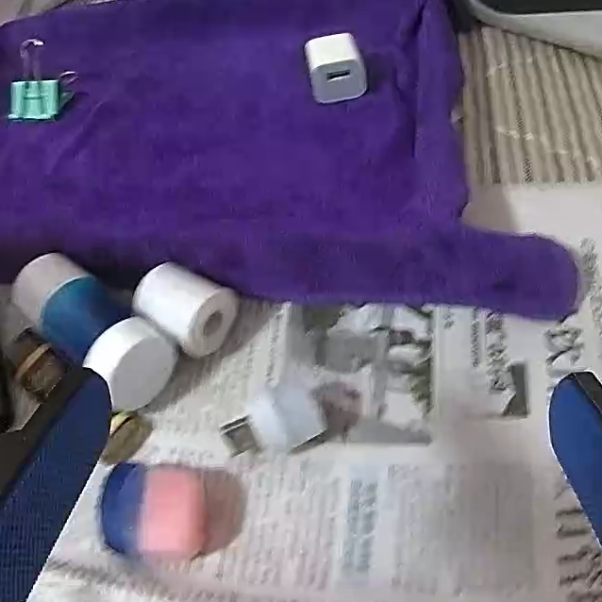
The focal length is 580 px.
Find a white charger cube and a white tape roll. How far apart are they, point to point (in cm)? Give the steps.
White charger cube: at (335, 68), depth ≈ 30.4 cm
White tape roll: at (184, 308), depth ≈ 21.7 cm
Gap in the image plane ≈ 12.8 cm
Depth gap = 30.4 − 21.7 = 8.7 cm
Straight-line distance = √(gap in the image plane² + depth gap²) = √(12.8² + 8.7²) = 15.5 cm
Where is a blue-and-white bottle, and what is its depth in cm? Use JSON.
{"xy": [94, 318], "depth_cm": 21.2}
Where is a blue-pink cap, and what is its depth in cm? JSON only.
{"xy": [163, 517], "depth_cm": 17.2}
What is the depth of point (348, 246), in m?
0.22
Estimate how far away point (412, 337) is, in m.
0.23
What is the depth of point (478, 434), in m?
0.20
